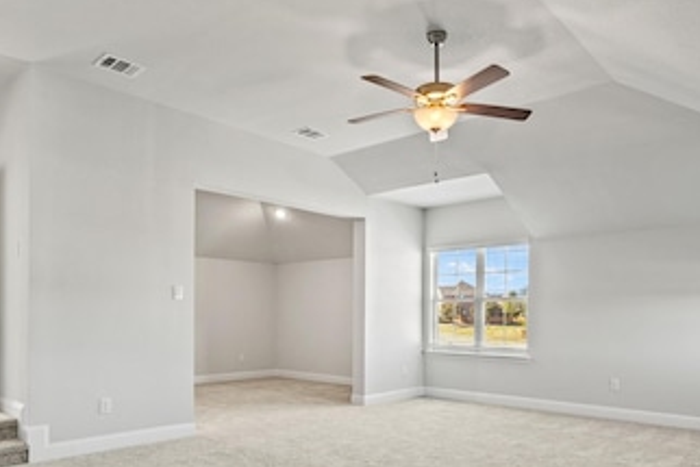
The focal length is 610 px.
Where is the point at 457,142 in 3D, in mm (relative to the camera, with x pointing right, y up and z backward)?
(1099, 893, -6298)

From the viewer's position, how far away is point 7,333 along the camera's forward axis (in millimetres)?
5055

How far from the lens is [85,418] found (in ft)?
16.1

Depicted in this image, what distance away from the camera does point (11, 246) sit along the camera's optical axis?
199 inches

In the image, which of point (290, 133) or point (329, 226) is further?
point (329, 226)

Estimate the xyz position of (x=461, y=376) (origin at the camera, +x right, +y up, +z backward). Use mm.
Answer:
(1517, -1949, -7971)

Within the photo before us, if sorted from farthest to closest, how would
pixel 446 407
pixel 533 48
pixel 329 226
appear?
pixel 329 226
pixel 446 407
pixel 533 48

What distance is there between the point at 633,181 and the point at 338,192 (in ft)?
10.7

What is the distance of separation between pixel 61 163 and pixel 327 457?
3.20 m

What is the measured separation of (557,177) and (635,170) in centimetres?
76

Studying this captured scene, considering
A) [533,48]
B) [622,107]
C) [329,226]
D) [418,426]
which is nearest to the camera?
[533,48]

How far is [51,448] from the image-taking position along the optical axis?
4661mm

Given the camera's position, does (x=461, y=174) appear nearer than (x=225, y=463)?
No

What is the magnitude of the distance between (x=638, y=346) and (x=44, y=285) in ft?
19.1

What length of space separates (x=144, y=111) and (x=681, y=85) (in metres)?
4.28

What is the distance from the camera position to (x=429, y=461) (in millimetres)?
4663

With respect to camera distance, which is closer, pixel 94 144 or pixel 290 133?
pixel 94 144

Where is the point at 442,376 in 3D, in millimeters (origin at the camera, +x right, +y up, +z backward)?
(1286, -2000, -8183)

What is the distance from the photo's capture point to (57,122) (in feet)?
16.6

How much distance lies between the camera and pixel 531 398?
720cm

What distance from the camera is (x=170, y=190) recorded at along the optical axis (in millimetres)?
5718

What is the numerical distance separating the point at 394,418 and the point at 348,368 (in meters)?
3.31

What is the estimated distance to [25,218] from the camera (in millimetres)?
4897
